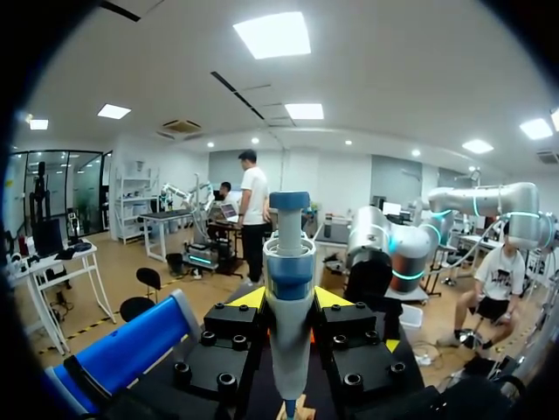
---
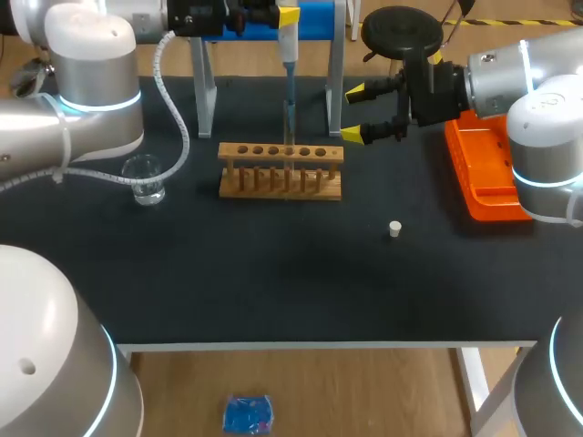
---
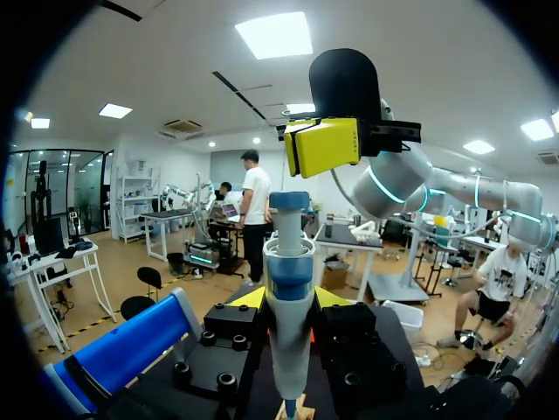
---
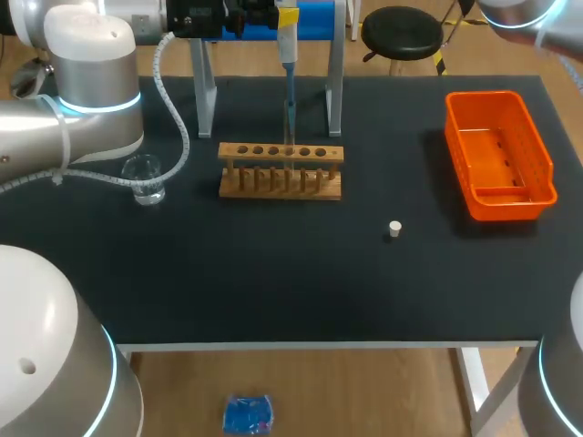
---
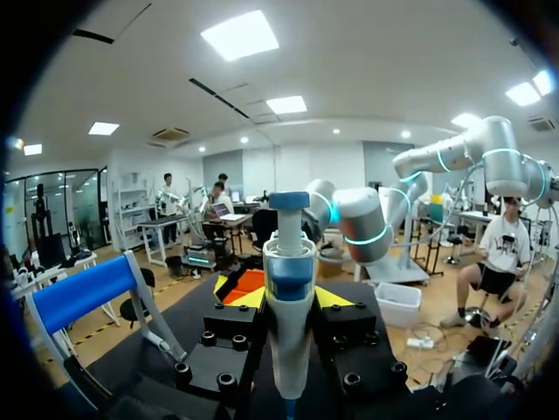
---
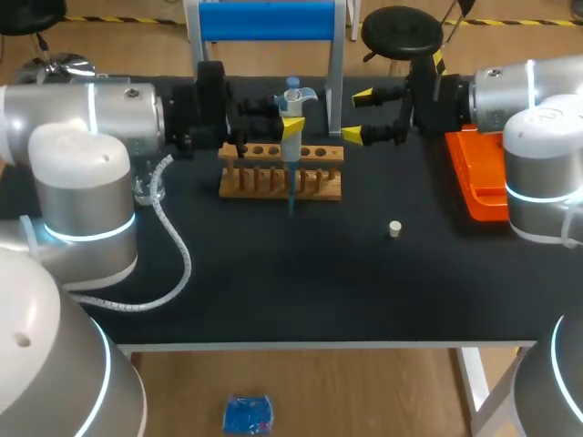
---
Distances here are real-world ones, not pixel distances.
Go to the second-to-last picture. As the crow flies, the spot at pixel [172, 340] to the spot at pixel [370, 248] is forty-nine centimetres.
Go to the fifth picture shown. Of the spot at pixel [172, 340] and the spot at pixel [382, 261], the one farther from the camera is the spot at pixel [382, 261].
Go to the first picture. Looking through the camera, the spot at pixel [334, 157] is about five hundred four centimetres away.
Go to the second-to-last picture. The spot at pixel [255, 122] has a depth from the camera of three hundred sixty-one centimetres.
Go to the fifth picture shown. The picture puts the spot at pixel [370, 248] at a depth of thirty-six centimetres.
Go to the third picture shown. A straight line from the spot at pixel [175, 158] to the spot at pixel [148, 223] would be two hundred sixteen centimetres long.
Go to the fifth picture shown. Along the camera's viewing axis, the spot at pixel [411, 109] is two hundred forty-two centimetres out.
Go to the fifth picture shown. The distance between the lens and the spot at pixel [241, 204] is five hundred twenty-six centimetres.
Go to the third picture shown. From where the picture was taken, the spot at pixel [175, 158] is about four hundred fifty-three centimetres away.
